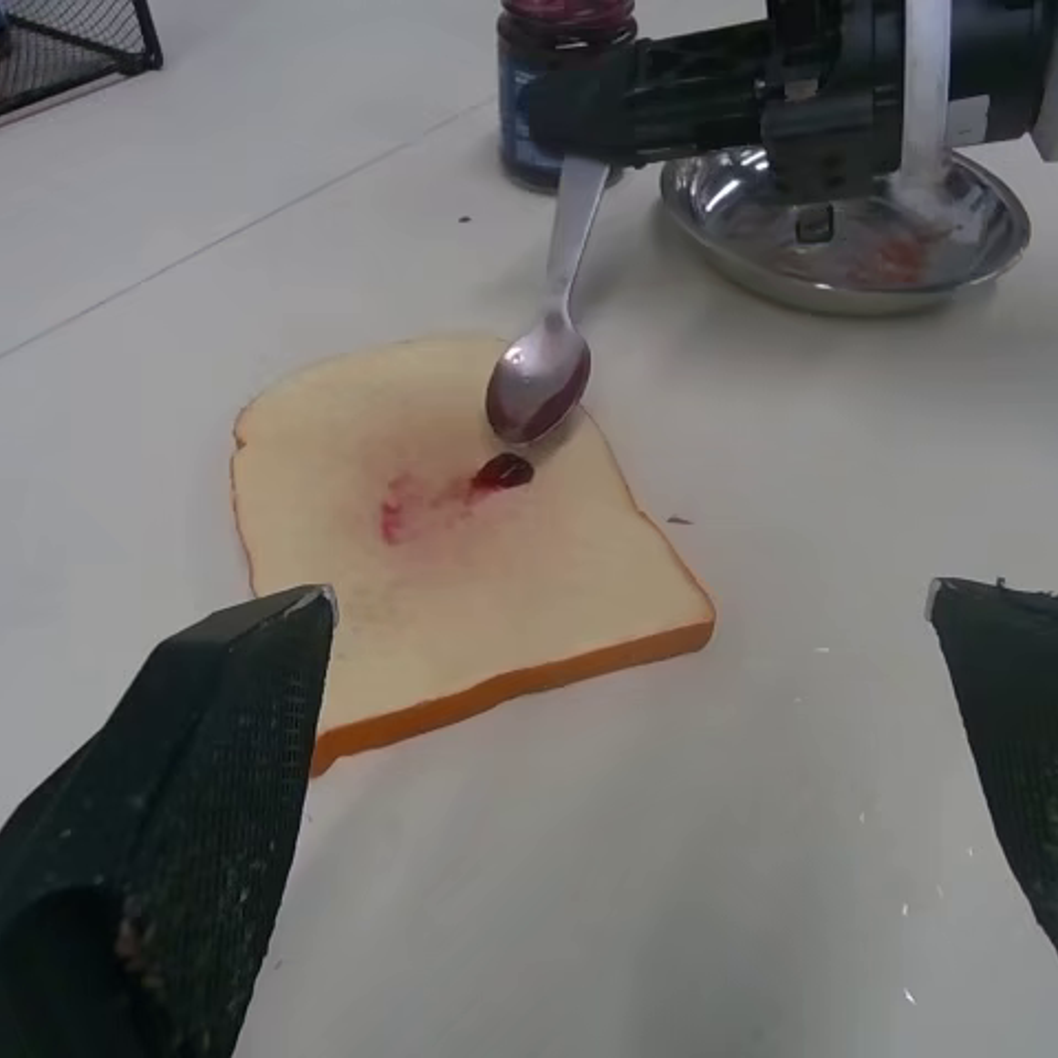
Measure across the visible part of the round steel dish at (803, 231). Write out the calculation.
Actual span ≈ 13.2 cm
Edge pixels: (682, 227), (1028, 239)
Span in the image = √((1028 - 682)² + (239 - 227)²) = 346 px
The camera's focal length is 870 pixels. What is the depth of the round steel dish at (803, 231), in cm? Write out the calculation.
Distance = focal length · actual span / span in the image = 870 · 13.2 / 346 = 33.2 cm
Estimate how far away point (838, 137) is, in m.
0.236
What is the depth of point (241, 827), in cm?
7.3
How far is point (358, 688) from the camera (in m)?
0.217
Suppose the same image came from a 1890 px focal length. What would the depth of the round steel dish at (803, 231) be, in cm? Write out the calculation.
Distance = focal length · actual span / span in the image = 1890 · 13.2 / 346 = 72.1 cm
